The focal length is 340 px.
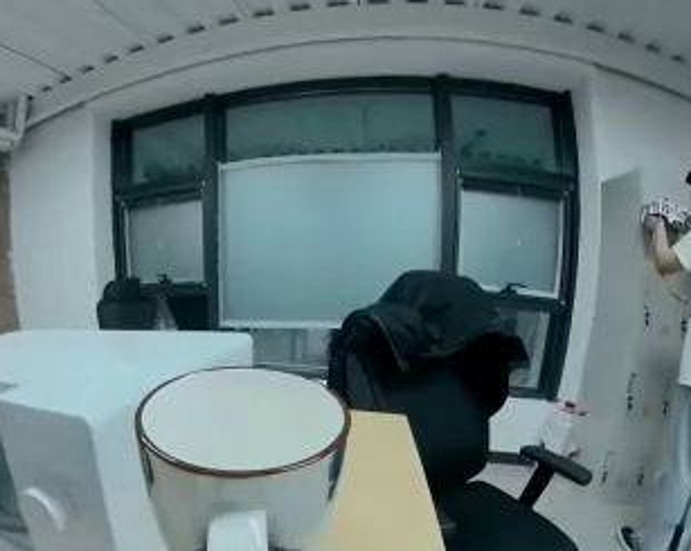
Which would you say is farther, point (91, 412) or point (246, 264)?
point (246, 264)

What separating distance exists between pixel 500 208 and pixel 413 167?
0.690 meters

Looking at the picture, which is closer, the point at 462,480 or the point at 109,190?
the point at 462,480

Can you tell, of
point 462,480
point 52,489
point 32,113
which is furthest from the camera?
point 32,113

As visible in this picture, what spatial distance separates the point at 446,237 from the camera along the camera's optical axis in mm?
2612

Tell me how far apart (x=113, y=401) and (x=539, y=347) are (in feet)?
10.069

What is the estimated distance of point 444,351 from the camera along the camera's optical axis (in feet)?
3.508

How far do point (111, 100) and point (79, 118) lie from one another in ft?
1.239

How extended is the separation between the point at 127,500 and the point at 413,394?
0.974 meters

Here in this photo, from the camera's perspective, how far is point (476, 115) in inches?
106.90

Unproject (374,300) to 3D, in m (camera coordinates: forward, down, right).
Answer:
(2.700, 0.182, 0.225)

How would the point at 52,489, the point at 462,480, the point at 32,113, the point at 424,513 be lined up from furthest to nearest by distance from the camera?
the point at 32,113 > the point at 462,480 > the point at 424,513 > the point at 52,489

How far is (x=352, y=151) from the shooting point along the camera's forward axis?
276.1 centimetres

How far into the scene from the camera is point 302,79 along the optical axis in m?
2.660

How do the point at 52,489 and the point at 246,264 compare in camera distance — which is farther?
the point at 246,264

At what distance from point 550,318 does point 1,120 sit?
514.9 centimetres

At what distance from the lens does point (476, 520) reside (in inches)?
34.22

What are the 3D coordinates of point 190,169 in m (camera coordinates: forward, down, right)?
(2.777, -0.960, -1.246)

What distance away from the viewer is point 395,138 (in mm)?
2752

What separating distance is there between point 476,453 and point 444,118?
7.786ft

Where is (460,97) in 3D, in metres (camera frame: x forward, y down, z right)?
(2.718, -1.364, 0.906)

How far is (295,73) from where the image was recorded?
101.14 inches

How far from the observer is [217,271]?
2.680 m
